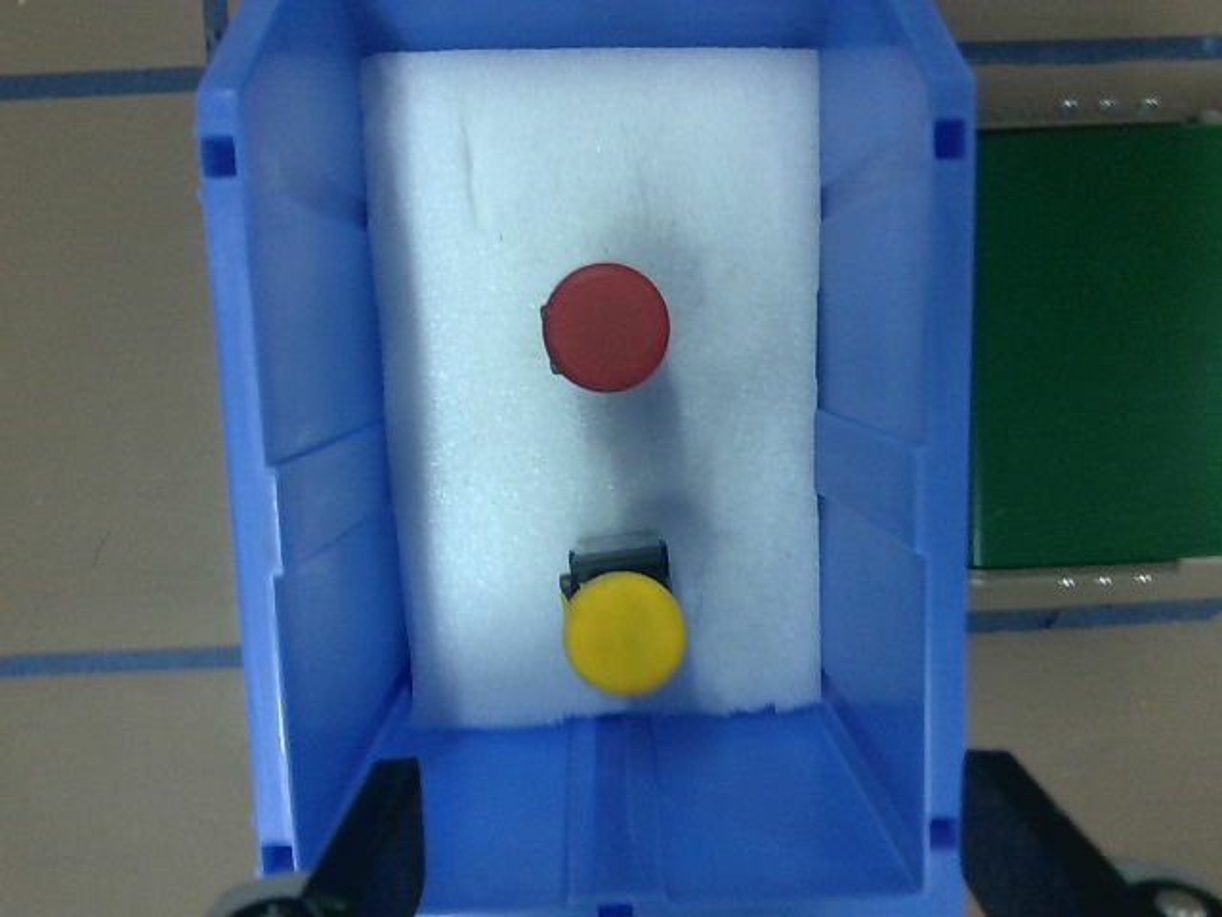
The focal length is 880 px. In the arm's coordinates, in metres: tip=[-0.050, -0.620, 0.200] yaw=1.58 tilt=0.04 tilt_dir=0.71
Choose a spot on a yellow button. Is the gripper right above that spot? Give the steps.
Yellow button: at (625, 635)
Spot straight below the gripper: (643, 578)
Error right in the picture ≈ -0.006 m
Error up in the picture ≈ -0.018 m
Picture right, in the arm's axes = (cos(yaw), sin(yaw)) = (cos(1.58), sin(1.58)) = (-0.009, 1.000)
Picture up, in the arm's axes = (-sin(yaw), cos(yaw)) = (-1.000, -0.009)
Move = error right * picture right + error up * picture up = -0.006 * (-0.009, 1.000) + (-0.018) * (-1.000, -0.009) = (0.018, -0.006) m
Goal = tip + move = (-0.050, -0.620) + (0.018, -0.006) = (-0.032, -0.626) m
Distance to move = sqrt(0.018^2 + (-0.006)^2) = 0.019 m
Lined up (within 0.02 m)? 0.019 < 0.02, so yes
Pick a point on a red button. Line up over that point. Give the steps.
Red button: at (604, 316)
Spot straight below the gripper: (643, 578)
Error right in the picture ≈ -0.011 m
Error up in the picture ≈ 0.087 m
Picture right, in the arm's axes = (cos(yaw), sin(yaw)) = (cos(1.58), sin(1.58)) = (-0.009, 1.000)
Picture up, in the arm's axes = (-sin(yaw), cos(yaw)) = (-1.000, -0.009)
Move = error right * picture right + error up * picture up = -0.011 * (-0.009, 1.000) + 0.087 * (-1.000, -0.009) = (-0.087, -0.012) m
Goal = tip + move = (-0.050, -0.620) + (-0.087, -0.012) = (-0.137, -0.632) m
Distance to move = sqrt((-0.087)^2 + (-0.012)^2) = 0.088 m
Lined up to begin with (within 0.02 m)? 0.088 >= 0.02, so no
